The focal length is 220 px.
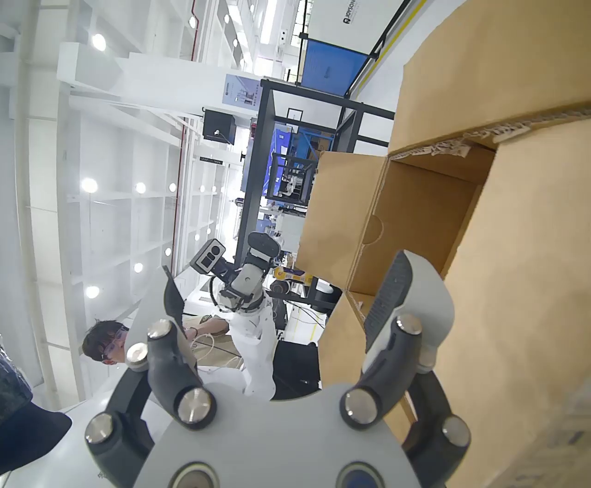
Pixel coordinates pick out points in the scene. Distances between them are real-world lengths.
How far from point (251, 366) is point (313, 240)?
37.2 cm

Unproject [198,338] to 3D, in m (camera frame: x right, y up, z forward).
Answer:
(-0.427, -0.420, 1.040)

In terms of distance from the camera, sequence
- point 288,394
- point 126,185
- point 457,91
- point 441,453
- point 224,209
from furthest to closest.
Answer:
1. point 224,209
2. point 126,185
3. point 288,394
4. point 457,91
5. point 441,453

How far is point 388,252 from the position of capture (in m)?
0.375

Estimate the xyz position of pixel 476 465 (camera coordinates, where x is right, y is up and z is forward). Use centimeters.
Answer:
(11.0, -12.6, 11.9)

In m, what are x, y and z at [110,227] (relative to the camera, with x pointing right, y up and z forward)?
(-3.131, 0.360, 3.766)

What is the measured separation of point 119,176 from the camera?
12.338ft

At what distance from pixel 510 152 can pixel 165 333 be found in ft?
0.750

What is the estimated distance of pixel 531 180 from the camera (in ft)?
0.408

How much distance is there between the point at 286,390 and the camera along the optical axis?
1017 mm

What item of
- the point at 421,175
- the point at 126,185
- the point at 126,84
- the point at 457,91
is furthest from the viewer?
the point at 126,185

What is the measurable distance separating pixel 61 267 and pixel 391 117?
13.460ft

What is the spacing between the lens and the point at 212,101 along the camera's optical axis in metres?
3.272

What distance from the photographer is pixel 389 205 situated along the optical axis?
0.355 metres

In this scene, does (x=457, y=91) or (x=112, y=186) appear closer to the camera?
(x=457, y=91)

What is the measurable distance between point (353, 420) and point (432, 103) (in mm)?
280

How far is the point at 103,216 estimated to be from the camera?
3605mm

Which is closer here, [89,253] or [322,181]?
[322,181]

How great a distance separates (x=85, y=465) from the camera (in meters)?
0.287

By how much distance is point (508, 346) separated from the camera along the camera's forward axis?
0.398 ft

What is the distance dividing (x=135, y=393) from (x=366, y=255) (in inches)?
13.96

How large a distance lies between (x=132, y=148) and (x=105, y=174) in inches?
30.51

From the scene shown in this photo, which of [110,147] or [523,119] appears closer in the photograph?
[523,119]
